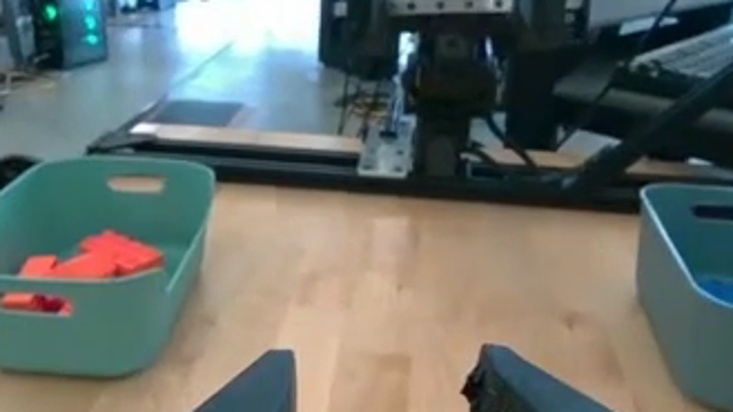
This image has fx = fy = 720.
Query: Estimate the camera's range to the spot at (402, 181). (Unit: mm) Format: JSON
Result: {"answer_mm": 742}
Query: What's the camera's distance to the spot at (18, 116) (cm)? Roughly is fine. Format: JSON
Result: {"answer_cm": 375}
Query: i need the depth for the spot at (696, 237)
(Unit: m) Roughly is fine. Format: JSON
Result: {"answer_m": 0.59}
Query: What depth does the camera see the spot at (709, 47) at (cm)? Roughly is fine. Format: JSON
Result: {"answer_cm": 102}
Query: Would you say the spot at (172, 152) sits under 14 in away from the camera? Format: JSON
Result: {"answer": false}
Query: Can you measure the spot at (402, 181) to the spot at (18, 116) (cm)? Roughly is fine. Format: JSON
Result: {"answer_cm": 357}
